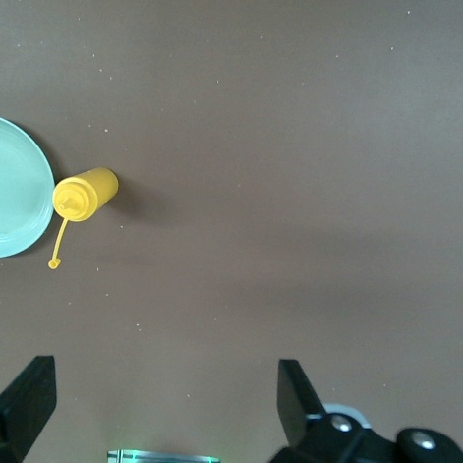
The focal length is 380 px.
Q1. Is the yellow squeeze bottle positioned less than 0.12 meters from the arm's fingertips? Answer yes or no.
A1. no

